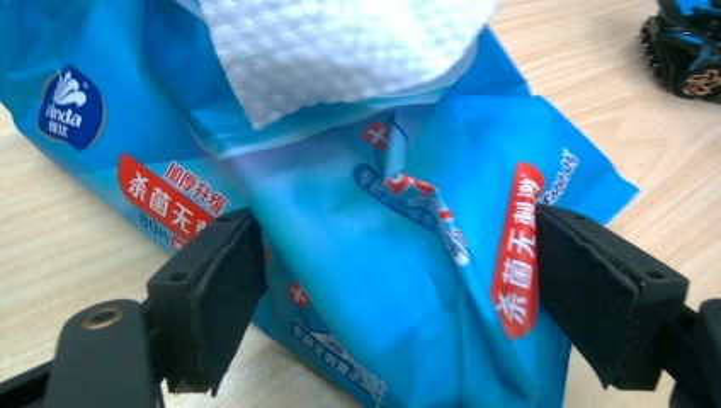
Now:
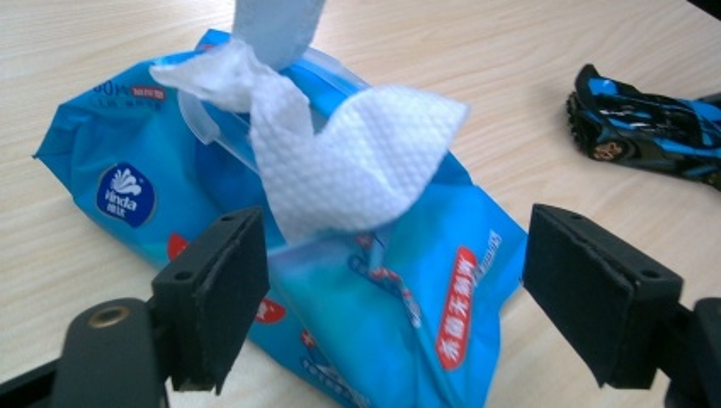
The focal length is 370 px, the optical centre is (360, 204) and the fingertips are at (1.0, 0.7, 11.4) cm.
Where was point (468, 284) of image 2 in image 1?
[534, 213]
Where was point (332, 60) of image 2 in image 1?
out of view
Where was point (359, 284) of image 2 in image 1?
[372, 209]
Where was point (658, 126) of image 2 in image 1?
out of view
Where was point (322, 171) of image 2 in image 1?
out of view
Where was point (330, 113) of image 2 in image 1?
out of view
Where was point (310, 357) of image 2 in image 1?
[303, 322]
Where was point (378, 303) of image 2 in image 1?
[400, 237]
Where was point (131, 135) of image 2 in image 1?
[75, 27]
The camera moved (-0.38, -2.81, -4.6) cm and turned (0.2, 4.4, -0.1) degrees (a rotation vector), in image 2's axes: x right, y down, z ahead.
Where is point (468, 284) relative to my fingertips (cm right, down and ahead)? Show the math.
Match in image 1: (534, 213)
Lens distortion: small
With the camera's turn undone = (534, 213) rotated by (-0.2, -4.4, 0.1) degrees = (500, 214)
Shift in y = 214 - 284 = -70 px
Pixels from centre = 214 - 204 = 10 px
Depth = (focal length · move down - pixels from centre · move ahead) / shift = (370 · (-2.81) - 10 · (-4.6)) / (-70) = (-1039.7 - (-46)) / (-70) = -993.7 / (-70) = 14.2 cm
Right of the camera = (x - centre x) · depth / focal length = (468 - 360) · 14.2 / 370 = 4.1 cm
Down from the camera = (y - centre y) · depth / focal length = (284 - 204) · 14.2 / 370 = 3.1 cm
From the fingertips = (right, down, depth) - fingertips = (4.1, 3.1, 14.2) - (1.0, 0.7, 11.4) = (3.1, 2.4, 2.8) cm
Between the fingers? no
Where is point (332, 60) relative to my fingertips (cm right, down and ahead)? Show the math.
Match in image 1: out of view, so can't triangulate
Depth ≈ 17.3 cm
Right of the camera = (x - centre x) · depth / focal length = (332 - 360) · 17.3 / 370 = -1.3 cm
Down from the camera = (y - centre y) · depth / focal length = (60 - 204) · 17.3 / 370 = -6.7 cm
From the fingertips = (right, down, depth) - fingertips = (-1.3, -6.7, 17.3) - (1.0, 0.7, 11.4) = (-2.3, -7.4, 5.9) cm
Between the fingers? no
